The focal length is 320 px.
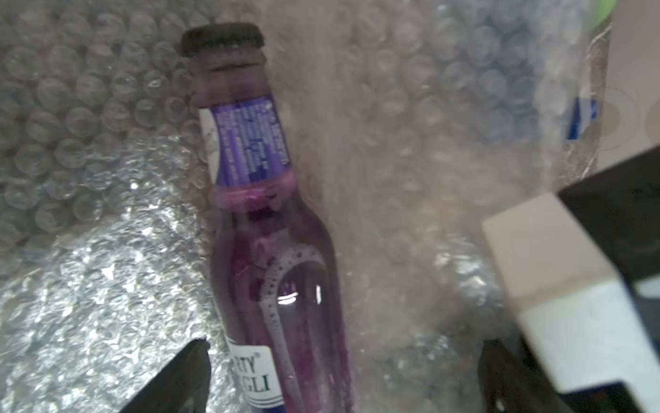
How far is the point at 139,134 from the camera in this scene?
0.127m

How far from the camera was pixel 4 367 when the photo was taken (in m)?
0.123

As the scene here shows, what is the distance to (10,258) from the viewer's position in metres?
0.116

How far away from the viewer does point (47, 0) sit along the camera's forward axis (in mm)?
103

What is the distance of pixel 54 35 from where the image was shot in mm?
106

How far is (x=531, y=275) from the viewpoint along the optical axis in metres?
0.064

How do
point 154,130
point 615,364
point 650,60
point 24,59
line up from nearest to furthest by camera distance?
point 615,364, point 24,59, point 154,130, point 650,60

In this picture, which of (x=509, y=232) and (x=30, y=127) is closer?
(x=509, y=232)

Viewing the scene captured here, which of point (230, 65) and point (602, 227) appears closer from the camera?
point (602, 227)

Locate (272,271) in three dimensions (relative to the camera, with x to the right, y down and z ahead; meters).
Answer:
(-0.020, 0.021, 0.117)

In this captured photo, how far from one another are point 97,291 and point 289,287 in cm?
7.9

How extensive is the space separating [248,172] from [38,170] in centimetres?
7.2

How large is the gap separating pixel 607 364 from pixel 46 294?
17.0 cm

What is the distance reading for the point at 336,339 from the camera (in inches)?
5.49

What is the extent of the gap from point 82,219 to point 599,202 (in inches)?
6.36

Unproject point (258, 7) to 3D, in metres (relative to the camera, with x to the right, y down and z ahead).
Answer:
(-0.033, -0.086, 0.140)

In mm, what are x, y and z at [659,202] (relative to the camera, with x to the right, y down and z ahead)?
(63, -1, 58)

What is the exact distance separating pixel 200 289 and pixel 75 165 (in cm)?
7.1

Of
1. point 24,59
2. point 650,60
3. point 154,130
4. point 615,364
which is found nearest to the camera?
point 615,364

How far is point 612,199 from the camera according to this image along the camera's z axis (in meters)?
0.064

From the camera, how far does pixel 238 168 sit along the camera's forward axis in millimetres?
112
